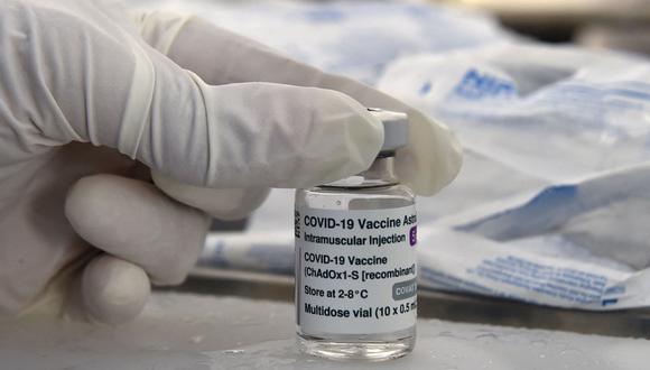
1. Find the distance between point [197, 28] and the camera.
30.8 centimetres
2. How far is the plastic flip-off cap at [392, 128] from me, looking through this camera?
26.7 centimetres
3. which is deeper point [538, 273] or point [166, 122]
Point [538, 273]
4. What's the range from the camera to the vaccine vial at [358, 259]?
26.4 centimetres
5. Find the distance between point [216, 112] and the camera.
26.0 centimetres
